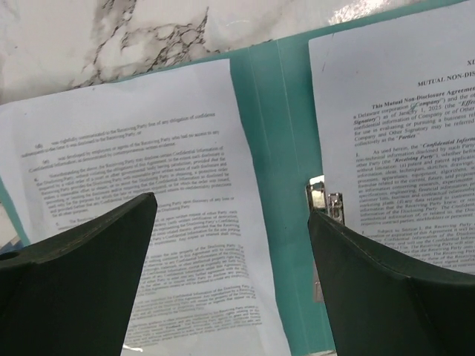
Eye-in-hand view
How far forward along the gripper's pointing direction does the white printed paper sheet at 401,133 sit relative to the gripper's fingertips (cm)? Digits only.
8.0
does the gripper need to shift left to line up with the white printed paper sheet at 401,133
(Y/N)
N
